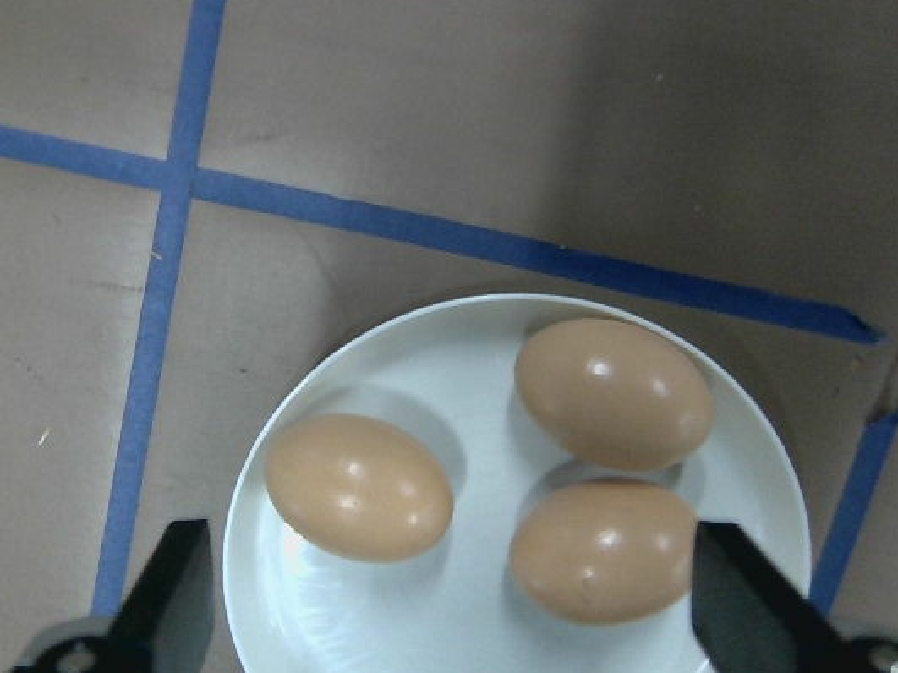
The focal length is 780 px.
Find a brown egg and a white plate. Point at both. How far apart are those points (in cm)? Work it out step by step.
Brown egg: pixel (355, 484), depth ~ 22.4 cm
White plate: pixel (438, 619), depth ~ 26.5 cm
Gap across the image ~ 6.3 cm
Depth gap = 26.5 - 22.4 = 4.1 cm
Distance = sqrt(gap across the image**2 + depth gap**2) = sqrt(6.3**2 + 4.1**2) = 7.5 cm
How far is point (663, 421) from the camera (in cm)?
21.9
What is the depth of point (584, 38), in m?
0.236
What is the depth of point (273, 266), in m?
0.253
